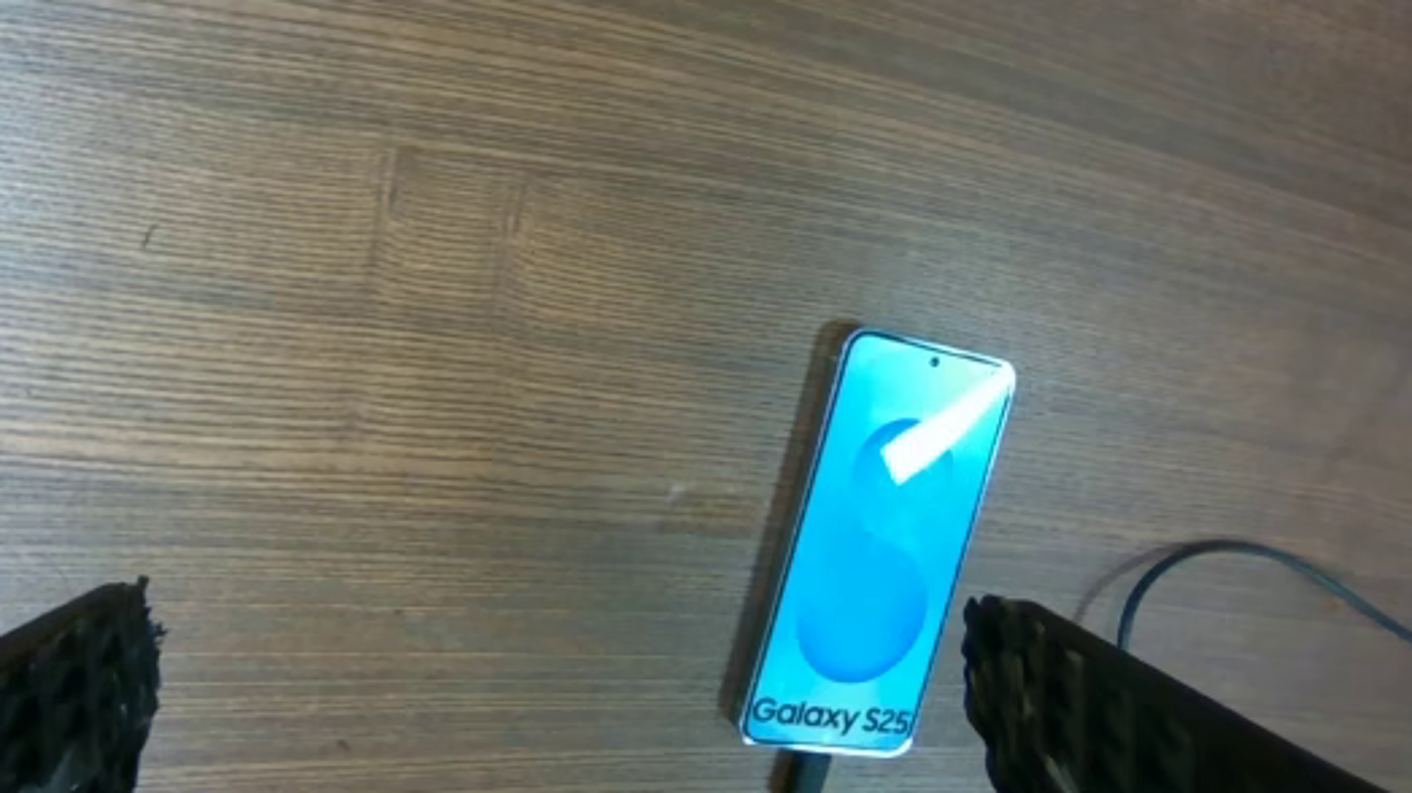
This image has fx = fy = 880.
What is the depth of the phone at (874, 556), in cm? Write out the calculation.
Actual size: about 14.6 cm
Edge pixels: (819, 751), (934, 346)
Size in pixels = sqrt((934 - 819)^2 + (751 - 346)^2) = 421 px
Depth = focal length * actual size / size in pixels = 880 * 14.6 / 421 = 30.5 cm
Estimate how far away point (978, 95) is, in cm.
29.6
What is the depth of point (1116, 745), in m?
0.074
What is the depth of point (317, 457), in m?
0.250
